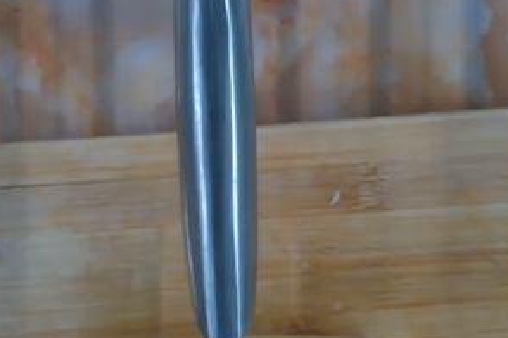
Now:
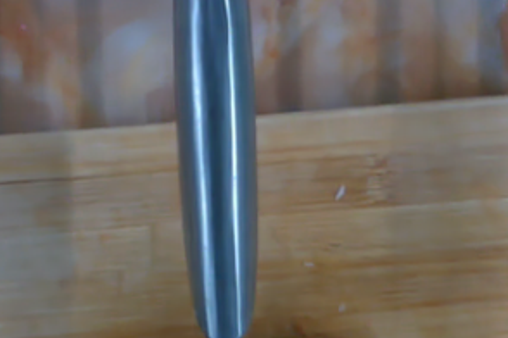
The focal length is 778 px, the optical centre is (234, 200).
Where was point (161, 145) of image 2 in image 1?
[168, 152]
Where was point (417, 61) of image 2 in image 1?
[407, 77]
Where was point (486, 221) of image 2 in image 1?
[471, 226]
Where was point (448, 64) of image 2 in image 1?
[435, 81]
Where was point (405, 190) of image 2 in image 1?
[395, 196]
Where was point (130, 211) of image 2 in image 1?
[139, 213]
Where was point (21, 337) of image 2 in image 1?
[36, 330]
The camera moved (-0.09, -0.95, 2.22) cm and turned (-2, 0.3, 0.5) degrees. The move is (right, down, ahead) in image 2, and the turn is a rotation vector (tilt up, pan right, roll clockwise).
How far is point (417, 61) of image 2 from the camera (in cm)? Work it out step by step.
Same point in image 1: (407, 77)
Lens distortion: small
With the camera's turn undone = (407, 77) rotated by (2, -0.3, -0.5) degrees = (403, 48)
Shift in x = 403 - 417 = -14 px
Pixels from centre = 403 - 234 = 169 px
Depth = (focal length × move right - pixels from centre × move ahead) / shift = (778 × (-0.09) - 169 × 2.22) / (-14) = (-70.02 - 375.18) / (-14) = -445.2 / (-14) = 31.8 cm
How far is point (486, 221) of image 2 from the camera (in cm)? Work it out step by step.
Same point in image 1: (471, 226)
Lens distortion: small
With the camera's turn undone = (471, 226) rotated by (2, -0.3, -0.5) degrees = (467, 197)
Shift in y = 197 - 221 = -24 px
Pixels from centre = 197 - 200 = -3 px
Depth = (focal length × move down - pixels from centre × move ahead) / shift = (778 × (-0.95) - (-3) × 2.22) / (-24) = (-739.1 - (-6.66)) / (-24) = -732.44 / (-24) = 30.5 cm
